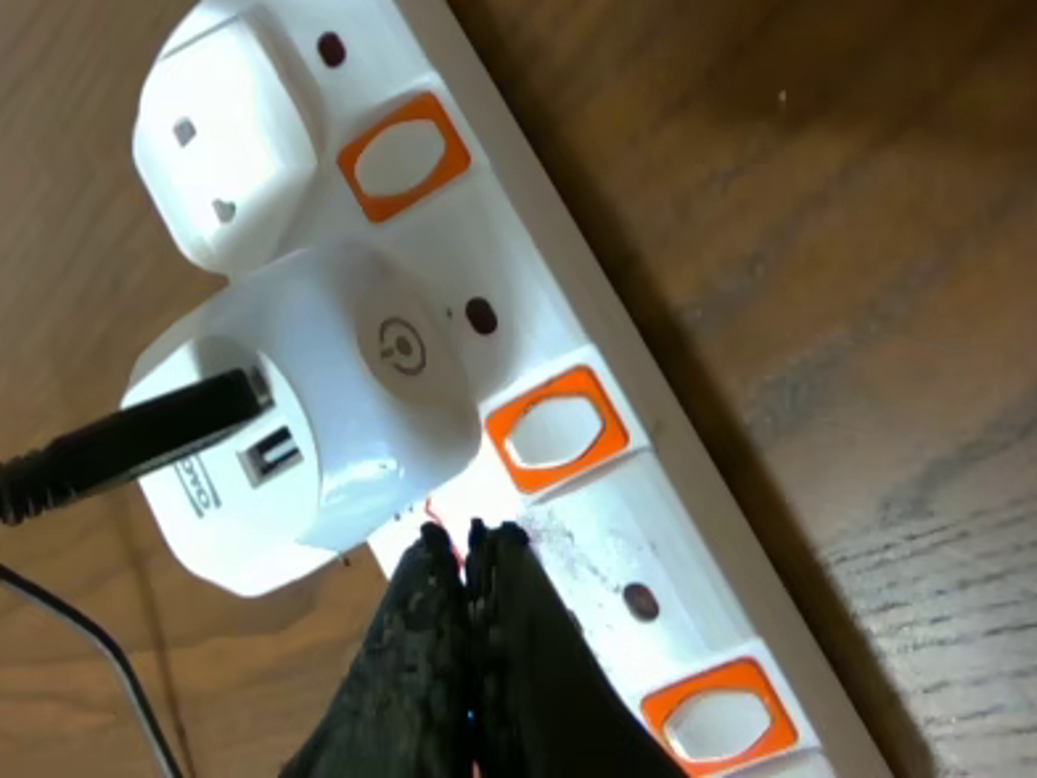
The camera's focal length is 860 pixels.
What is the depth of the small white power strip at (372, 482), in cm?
15.2
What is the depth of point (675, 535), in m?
0.140
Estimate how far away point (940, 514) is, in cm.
13.5
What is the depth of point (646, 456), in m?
0.142
